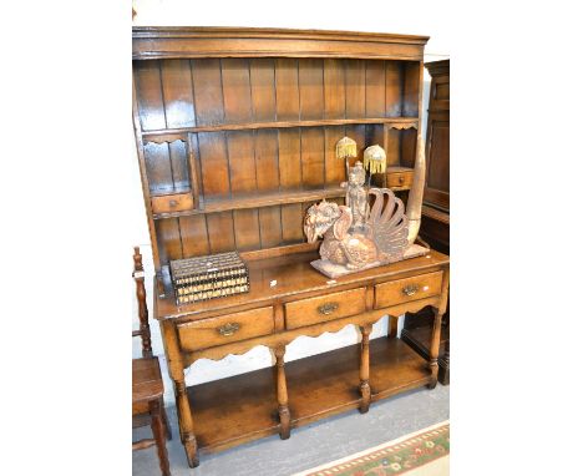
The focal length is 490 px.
the oak dresser real width (meters):
1.4
the oak dresser longest dimension (meters):
2.1
longest extent of the wooden shelf seen at (274, 125) (meters):
1.3
the wooden shelf seen at (274, 125)–the wooden wardrobe seen at (436, 209) distance (meters):
1.1
